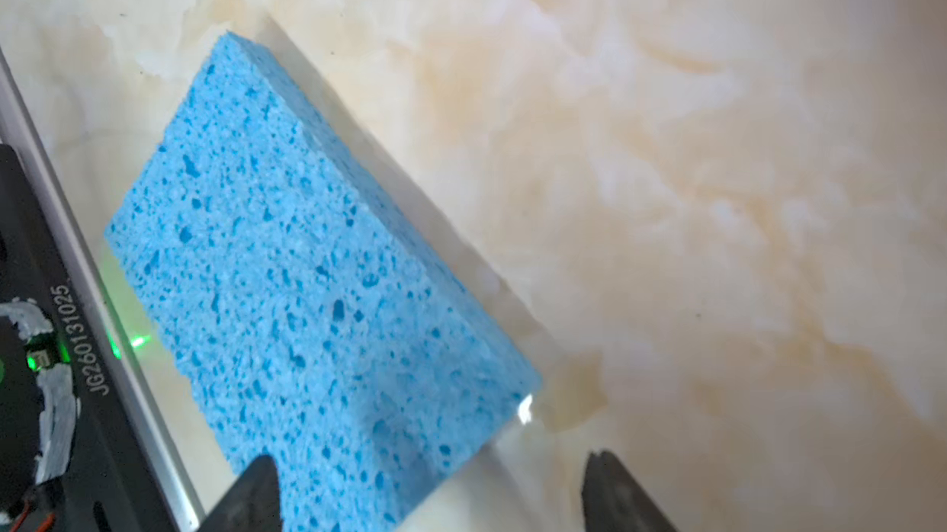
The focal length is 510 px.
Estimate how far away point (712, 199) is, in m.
0.10
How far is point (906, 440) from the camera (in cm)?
8.6
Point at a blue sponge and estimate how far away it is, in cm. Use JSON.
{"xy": [354, 371], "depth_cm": 11.8}
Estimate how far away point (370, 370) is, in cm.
11.6
